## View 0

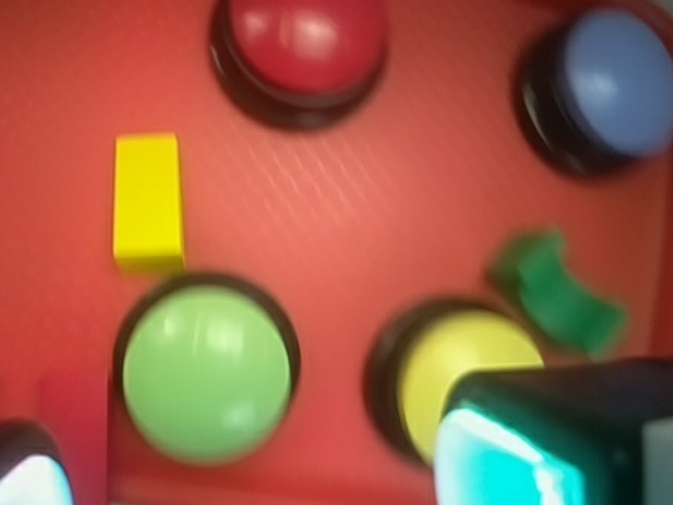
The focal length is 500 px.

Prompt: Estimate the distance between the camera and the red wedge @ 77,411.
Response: Roughly 19 cm.

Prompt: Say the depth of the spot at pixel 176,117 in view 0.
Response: Roughly 23 cm.

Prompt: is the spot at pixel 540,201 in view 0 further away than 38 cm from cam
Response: No.

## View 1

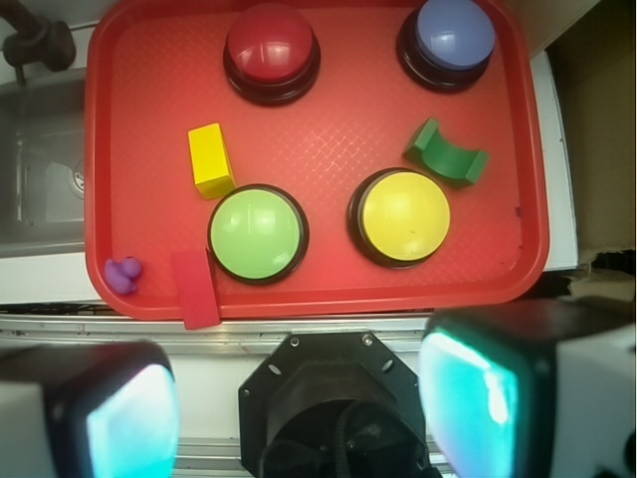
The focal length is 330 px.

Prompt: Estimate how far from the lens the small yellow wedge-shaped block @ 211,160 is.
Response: Roughly 27 cm.

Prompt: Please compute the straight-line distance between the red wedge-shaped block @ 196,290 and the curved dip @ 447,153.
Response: Roughly 24 cm.

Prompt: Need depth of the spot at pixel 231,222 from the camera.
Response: Roughly 26 cm.

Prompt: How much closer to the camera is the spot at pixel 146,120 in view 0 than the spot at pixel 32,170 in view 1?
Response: 7 cm.

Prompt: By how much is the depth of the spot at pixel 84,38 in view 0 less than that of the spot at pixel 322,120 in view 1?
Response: 7 cm.

